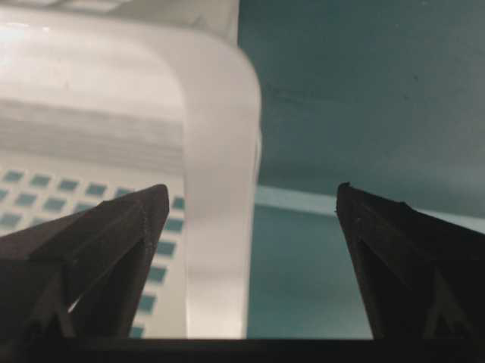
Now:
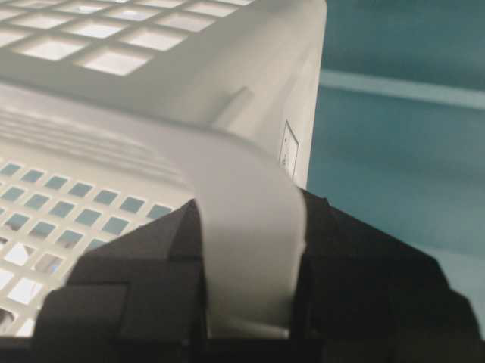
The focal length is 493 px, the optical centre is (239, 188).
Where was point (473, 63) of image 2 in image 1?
[346, 175]
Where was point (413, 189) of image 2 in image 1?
[286, 310]
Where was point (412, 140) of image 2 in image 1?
[280, 258]
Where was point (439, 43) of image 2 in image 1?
[302, 150]
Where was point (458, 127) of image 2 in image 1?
[334, 244]
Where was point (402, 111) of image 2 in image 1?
[263, 226]
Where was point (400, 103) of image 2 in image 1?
[260, 216]
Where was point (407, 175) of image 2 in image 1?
[277, 295]
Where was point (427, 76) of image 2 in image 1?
[289, 187]
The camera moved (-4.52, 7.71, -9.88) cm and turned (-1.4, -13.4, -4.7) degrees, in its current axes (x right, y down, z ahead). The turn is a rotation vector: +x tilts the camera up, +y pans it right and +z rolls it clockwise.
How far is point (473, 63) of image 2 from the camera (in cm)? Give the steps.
Match in image 1: (346, 175)
Lens distortion: small
Corrected for the turn = (346, 175) rotated by (1.4, 13.4, 4.7) degrees = (477, 176)
Disparity in y = 176 - 63 = 113 px
Pixels from centre = 176 - 188 = -12 px
Depth = (focal length · move down - pixels from centre · move ahead) / disparity = (493 · 7.71 - (-12) · (-9.88)) / 113 = (3801.03 - 118.56) / 113 = 3682.47 / 113 = 32.6 cm
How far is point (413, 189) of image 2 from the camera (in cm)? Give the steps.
Match in image 1: (286, 310)
Lens distortion: small
Corrected for the turn = (286, 310) rotated by (1.4, 13.4, 4.7) degrees = (396, 311)
Disparity in y = 311 - 189 = 122 px
Pixels from centre = 311 - 188 = 123 px
Depth = (focal length · move down - pixels from centre · move ahead) / disparity = (493 · 7.71 - 123 · (-9.88)) / 122 = (3801.03 - (-1215.24)) / 122 = 5016.27 / 122 = 41.1 cm
